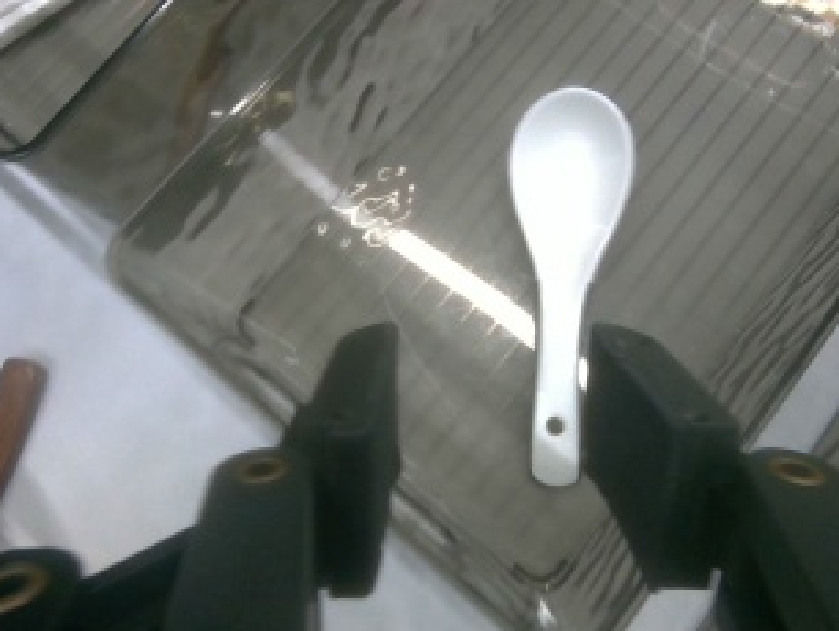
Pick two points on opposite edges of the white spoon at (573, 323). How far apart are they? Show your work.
Actual size ≈ 13.4 cm
Edge pixels: (573, 89), (573, 481)
Size in pixels = 481 - 89 = 392 px
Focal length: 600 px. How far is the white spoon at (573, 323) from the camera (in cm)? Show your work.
Distance from the camera = focal length · actual size / size in pixels = 600 · 13.4 / 392 = 20.5 cm
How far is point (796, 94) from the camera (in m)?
0.23
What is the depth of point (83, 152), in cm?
17.6
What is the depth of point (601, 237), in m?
0.20
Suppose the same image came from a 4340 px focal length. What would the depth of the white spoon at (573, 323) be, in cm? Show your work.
Distance from the camera = focal length · actual size / size in pixels = 4340 · 13.4 / 392 = 148.4 cm
